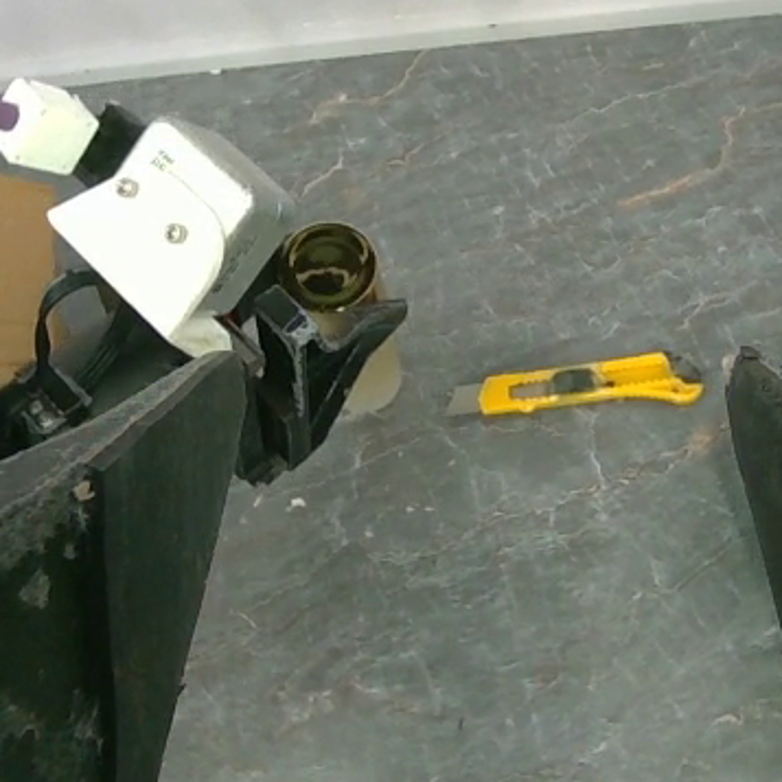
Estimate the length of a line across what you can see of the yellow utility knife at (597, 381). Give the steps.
Physical span ~ 14.1 cm
Edges: (457, 390), (700, 376)
Apparent span = sqrt((700 - 457)**2 + (390 - 376)**2) = 243 px
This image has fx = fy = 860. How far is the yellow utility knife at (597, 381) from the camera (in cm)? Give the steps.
Depth = focal length * physical span / apparent span = 860 * 14.1 / 243 = 49.9 cm
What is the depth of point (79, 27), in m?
0.67
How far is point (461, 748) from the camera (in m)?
0.41
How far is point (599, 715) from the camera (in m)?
0.41
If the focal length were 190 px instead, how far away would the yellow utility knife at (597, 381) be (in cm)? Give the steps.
Depth = focal length * physical span / apparent span = 190 * 14.1 / 243 = 11.0 cm
